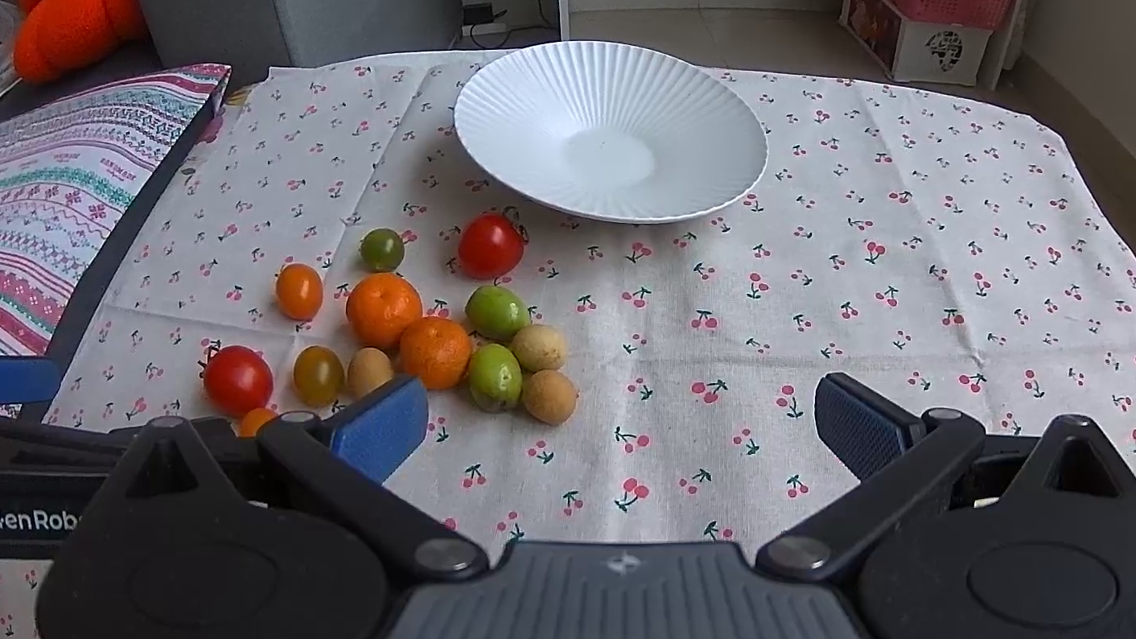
Which of the cherry-print cloth or the white plate is the shorter distance from the camera? The cherry-print cloth.
I'm about to grab the red tomato at (489, 250). How wide is it (millimetres)? 39 millimetres.
The cherry-print cloth at (923, 243) is how far from the white plate at (606, 130) (millimetres)? 238 millimetres.
